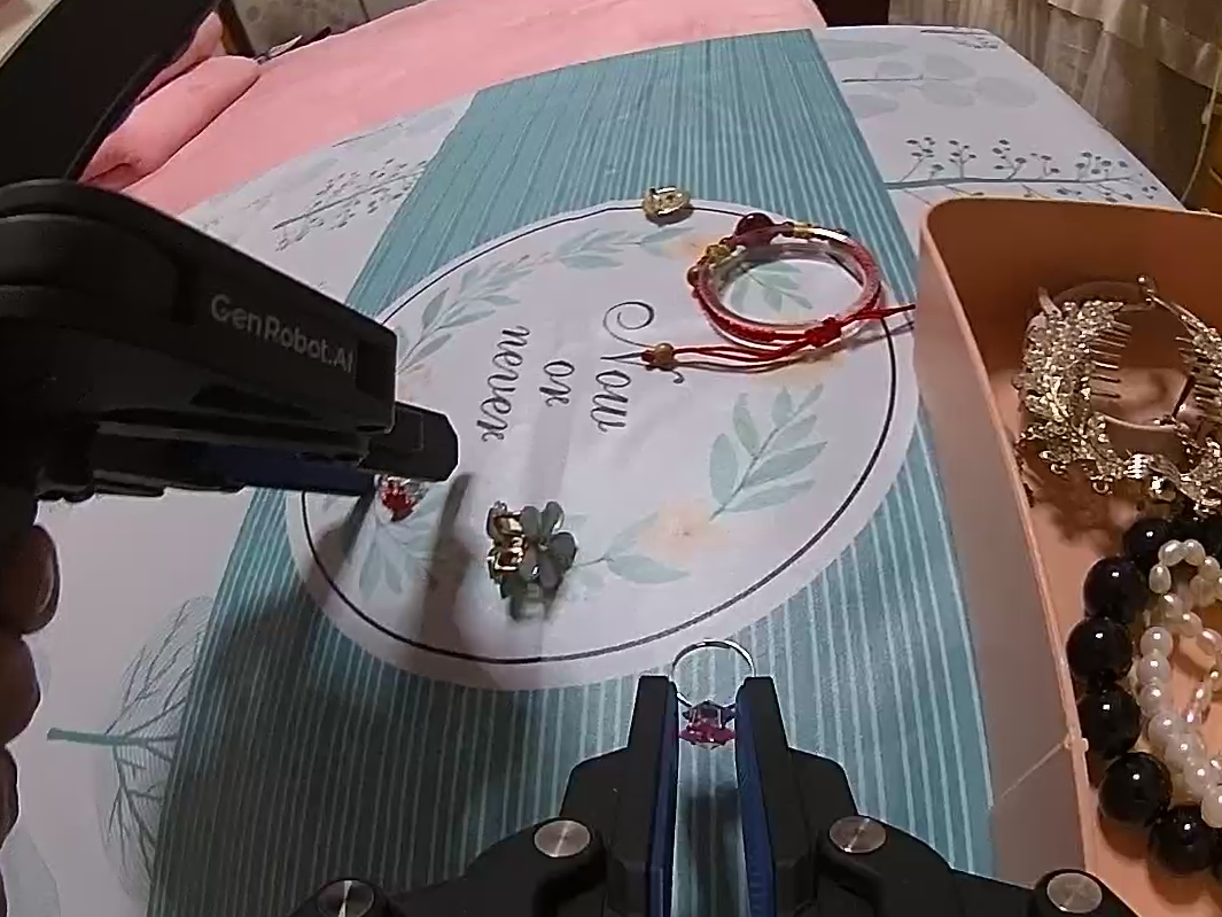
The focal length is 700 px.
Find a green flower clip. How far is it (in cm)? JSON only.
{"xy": [529, 546], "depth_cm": 16.1}
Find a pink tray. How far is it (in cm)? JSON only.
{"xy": [968, 386], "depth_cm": 13.4}
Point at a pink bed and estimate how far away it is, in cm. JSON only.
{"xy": [555, 18], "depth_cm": 94.5}
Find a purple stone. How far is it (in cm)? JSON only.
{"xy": [707, 719], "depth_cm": 14.0}
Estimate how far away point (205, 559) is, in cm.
19.4
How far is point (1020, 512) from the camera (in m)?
0.107
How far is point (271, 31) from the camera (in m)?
1.970
